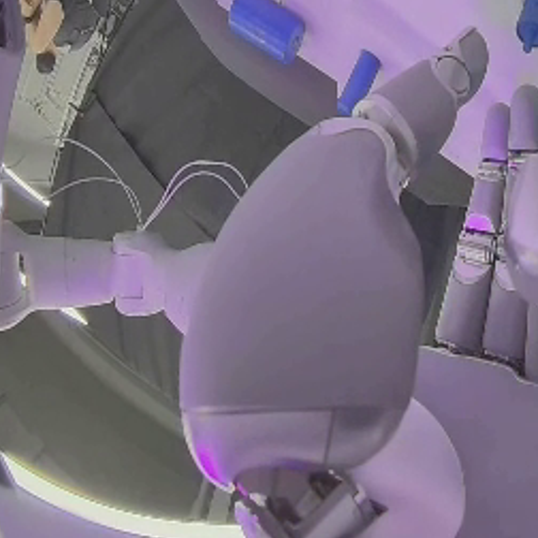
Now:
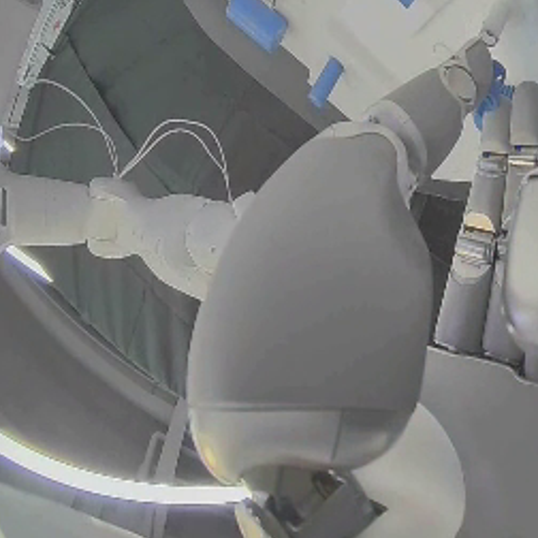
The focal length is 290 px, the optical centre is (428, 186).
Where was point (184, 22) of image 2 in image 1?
[208, 64]
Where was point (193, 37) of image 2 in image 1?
[218, 77]
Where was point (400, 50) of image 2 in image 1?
[465, 14]
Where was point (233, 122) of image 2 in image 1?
[266, 158]
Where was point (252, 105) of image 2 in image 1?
[285, 138]
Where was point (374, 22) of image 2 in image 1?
out of view
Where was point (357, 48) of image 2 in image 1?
[399, 28]
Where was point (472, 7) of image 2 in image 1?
out of view
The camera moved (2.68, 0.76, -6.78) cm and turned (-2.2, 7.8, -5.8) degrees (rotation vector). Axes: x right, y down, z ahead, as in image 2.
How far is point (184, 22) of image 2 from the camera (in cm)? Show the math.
In image 1: (208, 64)
Lens distortion: too large to triangulate
Depth ≈ 88.0 cm
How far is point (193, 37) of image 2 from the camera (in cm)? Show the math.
In image 1: (218, 77)
Lens distortion: too large to triangulate
Depth ≈ 90.0 cm
